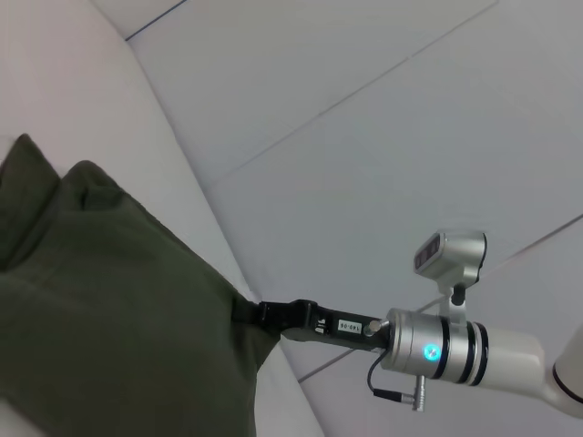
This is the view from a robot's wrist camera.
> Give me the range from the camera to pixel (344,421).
About 33.0 inches.
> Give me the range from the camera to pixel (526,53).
About 37.3 inches.
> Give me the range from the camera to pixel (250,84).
About 42.7 inches.
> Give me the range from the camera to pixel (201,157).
About 42.0 inches.
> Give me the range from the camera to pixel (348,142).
About 39.0 inches.
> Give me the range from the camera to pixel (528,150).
About 35.1 inches.
